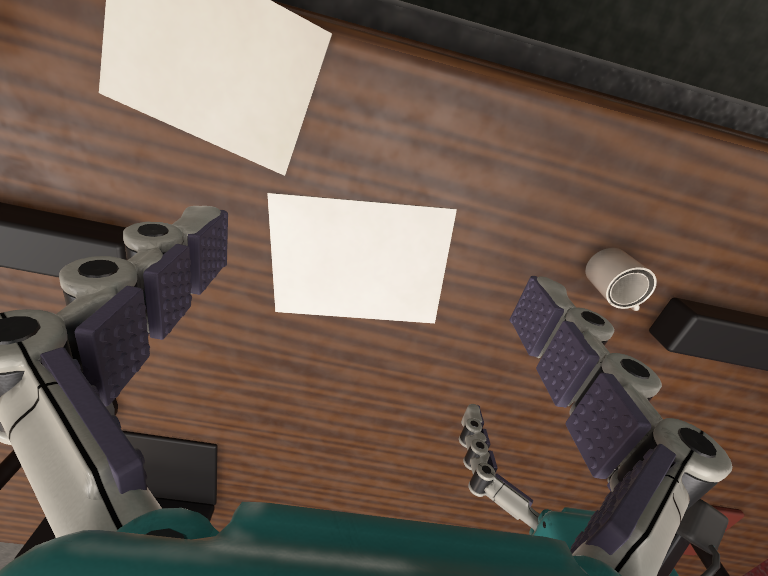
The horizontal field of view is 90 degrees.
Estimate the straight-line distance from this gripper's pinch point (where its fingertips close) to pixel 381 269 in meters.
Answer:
0.65

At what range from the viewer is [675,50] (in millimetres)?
1267

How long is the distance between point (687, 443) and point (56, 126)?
91.3 centimetres

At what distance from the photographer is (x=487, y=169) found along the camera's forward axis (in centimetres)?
69.8

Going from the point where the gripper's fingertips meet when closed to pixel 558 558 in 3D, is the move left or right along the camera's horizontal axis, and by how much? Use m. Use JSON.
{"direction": "right", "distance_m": 0.024}

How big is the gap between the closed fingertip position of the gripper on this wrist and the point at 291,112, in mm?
596

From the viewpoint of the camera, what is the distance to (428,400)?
1.00m

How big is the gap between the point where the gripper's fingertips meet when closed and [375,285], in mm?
669

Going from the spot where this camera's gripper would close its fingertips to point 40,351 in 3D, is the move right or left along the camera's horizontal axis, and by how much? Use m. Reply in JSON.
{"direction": "left", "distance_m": 0.060}

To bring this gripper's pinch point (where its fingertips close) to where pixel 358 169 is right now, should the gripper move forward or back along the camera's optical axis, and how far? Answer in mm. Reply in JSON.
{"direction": "forward", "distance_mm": 549}

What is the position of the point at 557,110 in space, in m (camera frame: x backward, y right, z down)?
(-0.649, 0.295, -0.302)

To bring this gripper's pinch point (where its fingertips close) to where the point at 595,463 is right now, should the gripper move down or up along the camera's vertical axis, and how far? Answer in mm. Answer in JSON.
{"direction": "down", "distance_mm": 54}

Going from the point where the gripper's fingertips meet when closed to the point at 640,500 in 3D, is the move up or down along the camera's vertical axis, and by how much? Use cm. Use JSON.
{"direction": "down", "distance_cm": 4.7}

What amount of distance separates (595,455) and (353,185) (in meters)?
0.67

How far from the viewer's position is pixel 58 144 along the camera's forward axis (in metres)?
0.68

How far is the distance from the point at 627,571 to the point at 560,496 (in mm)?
1411

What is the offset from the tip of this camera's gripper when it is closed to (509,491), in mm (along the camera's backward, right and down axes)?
(-148, 99, 166)

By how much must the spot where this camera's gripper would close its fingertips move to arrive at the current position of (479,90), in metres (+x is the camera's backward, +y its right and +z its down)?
(-0.484, 0.160, -0.320)

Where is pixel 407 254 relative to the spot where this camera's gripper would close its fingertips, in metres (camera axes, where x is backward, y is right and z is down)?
(-0.632, 0.050, -0.061)

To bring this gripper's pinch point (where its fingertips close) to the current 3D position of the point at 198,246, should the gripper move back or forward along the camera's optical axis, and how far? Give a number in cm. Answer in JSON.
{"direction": "back", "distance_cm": 3.1}
